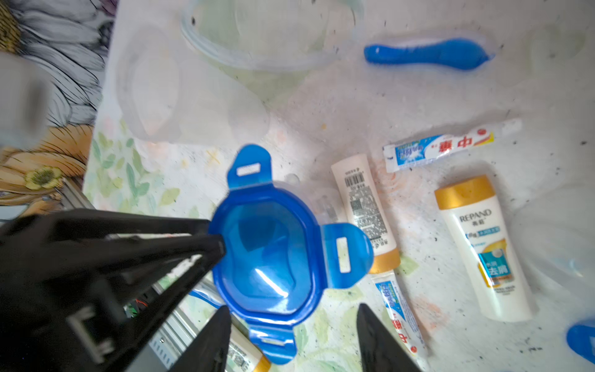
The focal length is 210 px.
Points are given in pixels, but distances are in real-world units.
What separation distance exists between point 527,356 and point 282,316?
0.828 feet

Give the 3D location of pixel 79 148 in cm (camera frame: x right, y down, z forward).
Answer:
(-50.9, -10.2, 49.8)

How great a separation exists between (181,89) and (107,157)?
0.243 meters

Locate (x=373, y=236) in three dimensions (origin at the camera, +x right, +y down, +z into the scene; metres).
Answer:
(0.086, 0.041, 0.218)

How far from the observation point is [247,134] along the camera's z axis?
0.294 metres

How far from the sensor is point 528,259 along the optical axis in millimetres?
192

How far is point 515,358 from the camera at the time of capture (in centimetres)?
20.3

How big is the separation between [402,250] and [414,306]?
6.1 cm

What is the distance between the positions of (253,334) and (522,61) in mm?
304

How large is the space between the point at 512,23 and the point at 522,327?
25.9cm

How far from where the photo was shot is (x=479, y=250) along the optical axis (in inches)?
7.24

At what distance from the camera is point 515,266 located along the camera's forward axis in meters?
0.180

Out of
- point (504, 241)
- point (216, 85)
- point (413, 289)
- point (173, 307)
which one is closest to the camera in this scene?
point (173, 307)

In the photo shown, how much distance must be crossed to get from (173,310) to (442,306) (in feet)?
0.842

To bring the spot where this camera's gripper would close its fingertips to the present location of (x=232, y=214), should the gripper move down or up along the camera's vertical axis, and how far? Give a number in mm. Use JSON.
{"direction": "up", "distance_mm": 38}

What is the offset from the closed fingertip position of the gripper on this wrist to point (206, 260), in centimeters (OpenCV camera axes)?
(-5.5, -1.1, 3.8)

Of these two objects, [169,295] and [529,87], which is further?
[529,87]

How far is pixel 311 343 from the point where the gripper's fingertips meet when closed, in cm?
24.2

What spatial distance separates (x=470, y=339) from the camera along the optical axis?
216mm

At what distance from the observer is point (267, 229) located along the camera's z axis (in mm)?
137

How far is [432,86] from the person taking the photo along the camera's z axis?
206mm

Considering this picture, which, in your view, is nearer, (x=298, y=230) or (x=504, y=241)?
(x=298, y=230)

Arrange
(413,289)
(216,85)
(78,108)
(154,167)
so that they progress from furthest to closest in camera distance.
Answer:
(78,108), (154,167), (216,85), (413,289)

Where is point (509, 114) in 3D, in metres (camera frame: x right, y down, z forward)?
(0.195, -0.067, 0.187)

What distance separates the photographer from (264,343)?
0.148 meters

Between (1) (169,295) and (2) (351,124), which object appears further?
(2) (351,124)

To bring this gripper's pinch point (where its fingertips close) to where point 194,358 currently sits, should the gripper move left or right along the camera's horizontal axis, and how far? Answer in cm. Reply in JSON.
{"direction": "left", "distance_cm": 3.1}
